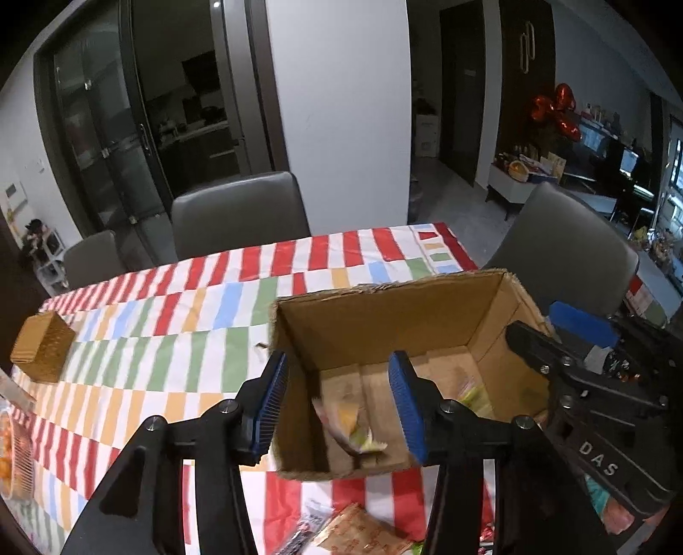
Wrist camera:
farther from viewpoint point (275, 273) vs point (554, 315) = Point (275, 273)
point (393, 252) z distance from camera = 19.5 inches
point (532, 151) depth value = 64.1 inches
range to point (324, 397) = 11.7 inches
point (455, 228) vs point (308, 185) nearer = Point (308, 185)
